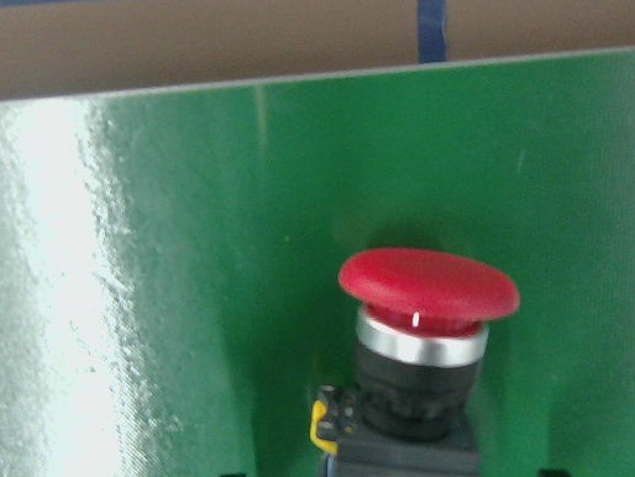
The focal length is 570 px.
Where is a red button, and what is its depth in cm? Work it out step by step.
Position in the image: (423, 292)
Opposite edges: (338, 278), (516, 308)
Size in the image = √((516 - 338)² + (308 - 278)²) = 181 px
True size ≈ 4.1 cm
Distance = focal length · true size / size in the image = 570 · 4.1 / 181 = 12.9 cm
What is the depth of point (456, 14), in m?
0.20
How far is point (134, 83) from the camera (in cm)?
19.6
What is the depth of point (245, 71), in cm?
19.7
